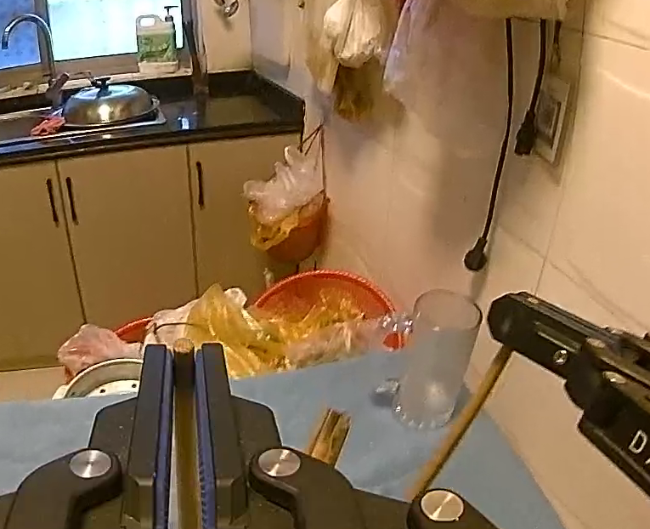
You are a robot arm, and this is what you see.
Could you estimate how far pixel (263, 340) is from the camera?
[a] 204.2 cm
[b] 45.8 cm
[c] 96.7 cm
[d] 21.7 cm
[c]

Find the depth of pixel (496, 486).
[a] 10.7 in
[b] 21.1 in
[b]

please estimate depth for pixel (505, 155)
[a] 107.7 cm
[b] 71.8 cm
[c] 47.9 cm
[b]

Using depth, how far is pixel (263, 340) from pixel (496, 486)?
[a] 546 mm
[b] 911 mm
[a]

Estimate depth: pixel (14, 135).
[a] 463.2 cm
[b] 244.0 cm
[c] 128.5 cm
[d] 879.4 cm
[c]

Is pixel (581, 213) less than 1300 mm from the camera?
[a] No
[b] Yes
[b]

